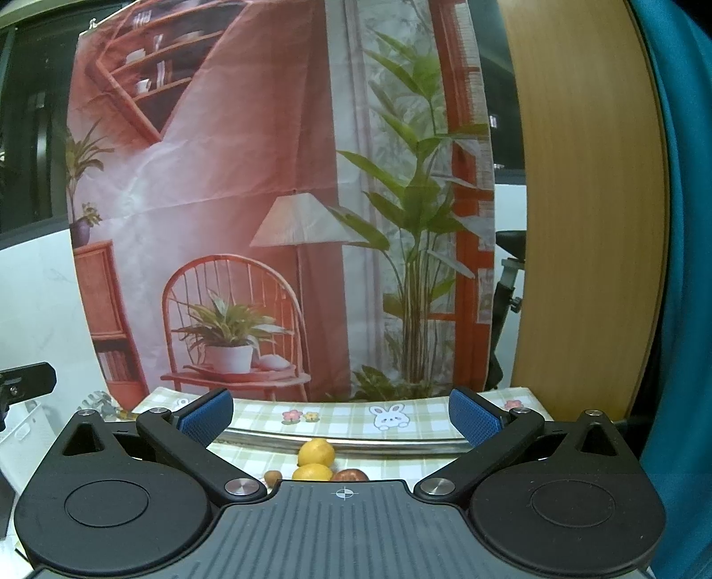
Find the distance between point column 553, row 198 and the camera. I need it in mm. The camera is 539 mm from point column 553, row 198.
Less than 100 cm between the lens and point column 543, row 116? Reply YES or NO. YES
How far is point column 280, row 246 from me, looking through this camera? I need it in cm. Point column 280, row 246 sits about 79.5 cm away.
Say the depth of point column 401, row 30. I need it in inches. The depth is 23.8 in.
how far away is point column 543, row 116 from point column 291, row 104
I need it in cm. About 57.3 cm.
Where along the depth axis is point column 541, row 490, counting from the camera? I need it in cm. Maybe 4.9 cm.
